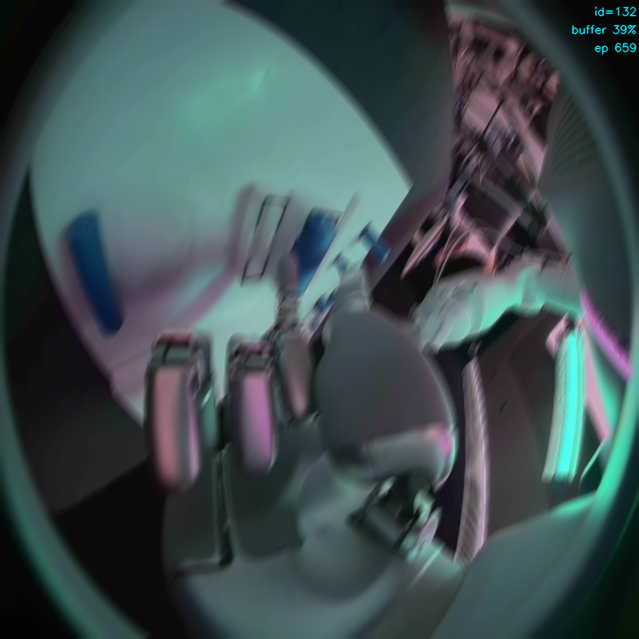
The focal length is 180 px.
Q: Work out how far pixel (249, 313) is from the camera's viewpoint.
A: 18.0 centimeters
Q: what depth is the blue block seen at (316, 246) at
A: 12.4 centimeters
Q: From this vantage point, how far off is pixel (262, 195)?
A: 8.7 centimeters
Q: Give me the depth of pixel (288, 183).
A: 10.3 centimeters
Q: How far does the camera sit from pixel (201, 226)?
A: 8.2 centimeters
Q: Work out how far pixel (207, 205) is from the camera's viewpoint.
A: 7.7 centimeters
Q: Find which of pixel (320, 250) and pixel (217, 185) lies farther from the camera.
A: pixel (320, 250)
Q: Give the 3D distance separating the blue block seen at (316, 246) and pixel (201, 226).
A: 7.6 centimeters
